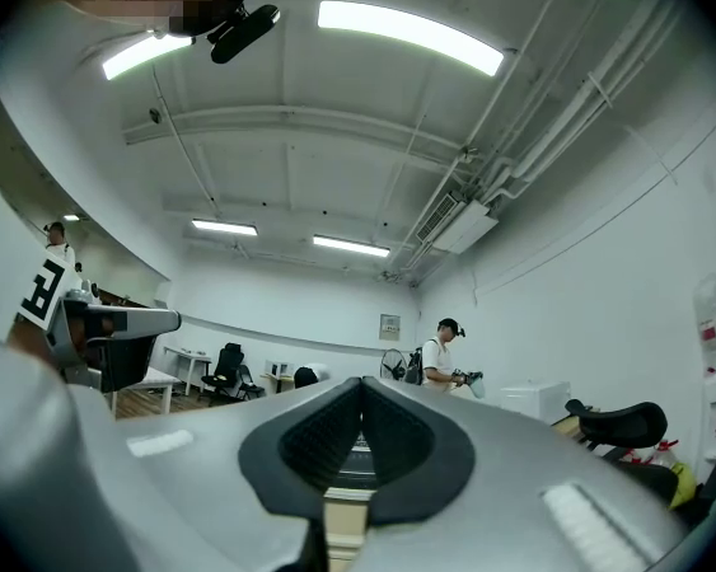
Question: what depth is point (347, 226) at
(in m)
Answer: 3.395

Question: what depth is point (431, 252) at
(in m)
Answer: 3.457

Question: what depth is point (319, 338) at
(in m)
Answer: 3.850

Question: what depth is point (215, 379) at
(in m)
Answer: 2.790

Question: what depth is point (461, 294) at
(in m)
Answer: 2.973

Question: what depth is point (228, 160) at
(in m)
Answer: 2.210

